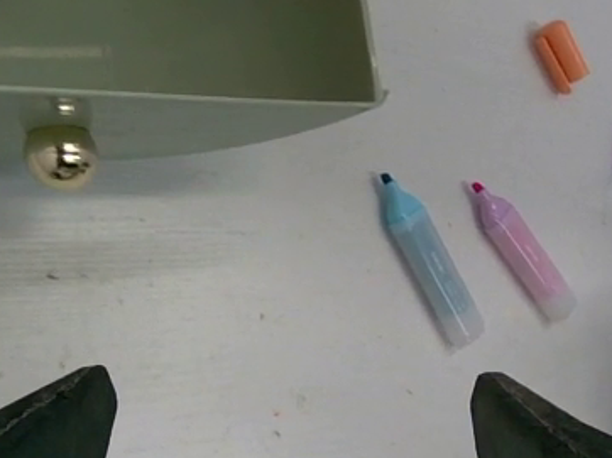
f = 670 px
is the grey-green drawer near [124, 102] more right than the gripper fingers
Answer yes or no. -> No
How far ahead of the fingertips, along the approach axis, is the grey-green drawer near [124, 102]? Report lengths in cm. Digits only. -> 9.1
